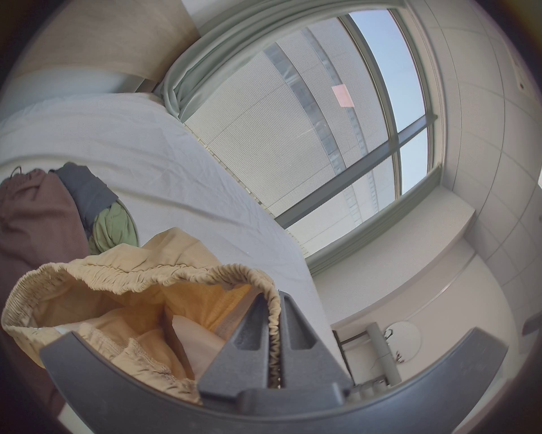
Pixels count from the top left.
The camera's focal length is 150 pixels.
* **camera range to the surface at x=256, y=145 (cm):** 112.0
* **lens-to-surface at x=386, y=230 distance (cm):** 178.4
* **deeper object, the surface at x=168, y=178 vs the surface at x=238, y=245:** surface at x=238, y=245
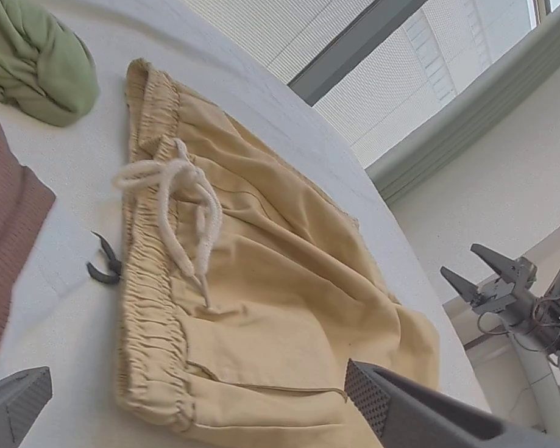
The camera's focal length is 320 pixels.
* **camera range to the surface at x=281, y=66 (cm):** 140.8
* **lens-to-surface at x=347, y=77 distance (cm):** 146.6
* **deeper object, the surface at x=166, y=118 vs the surface at x=11, y=439:** surface at x=166, y=118
